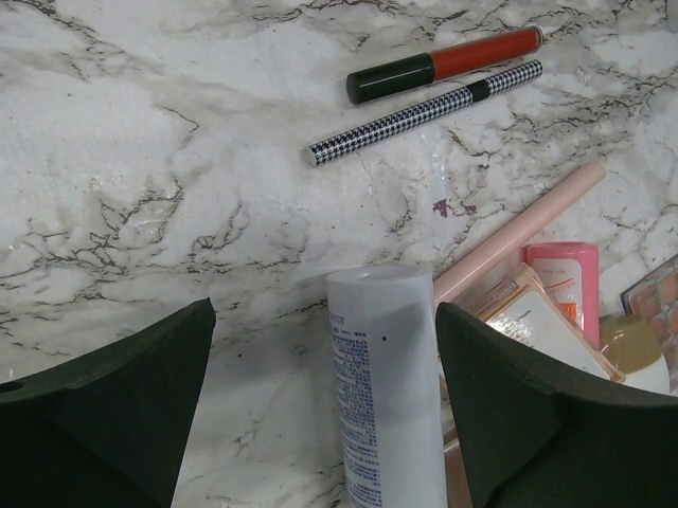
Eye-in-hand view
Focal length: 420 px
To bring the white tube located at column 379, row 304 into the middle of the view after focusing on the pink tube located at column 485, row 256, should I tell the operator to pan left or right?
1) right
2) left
2) left
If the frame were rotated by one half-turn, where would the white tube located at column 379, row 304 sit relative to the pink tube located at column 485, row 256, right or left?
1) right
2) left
1) right
